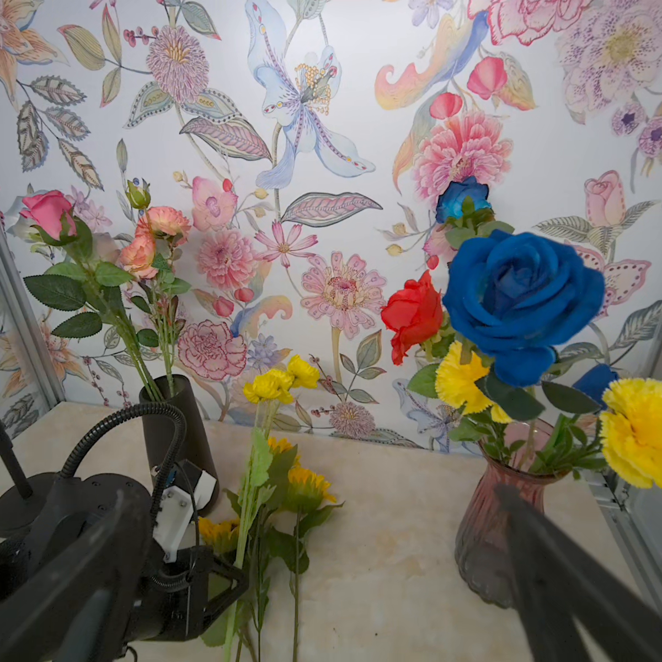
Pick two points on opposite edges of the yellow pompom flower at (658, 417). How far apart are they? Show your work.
True span ≈ 6.8 cm
Edges: (658, 380), (658, 486)
Span in the image = 486 - 380 = 106 px
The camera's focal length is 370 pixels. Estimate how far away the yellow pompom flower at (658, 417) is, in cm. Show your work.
Depth = focal length * true span / span in the image = 370 * 6.8 / 106 = 23.7 cm
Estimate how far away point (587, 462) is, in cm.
34.6
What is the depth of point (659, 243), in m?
0.508
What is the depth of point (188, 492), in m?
0.380
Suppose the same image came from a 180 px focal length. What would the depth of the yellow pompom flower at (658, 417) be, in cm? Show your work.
Depth = focal length * true span / span in the image = 180 * 6.8 / 106 = 11.5 cm
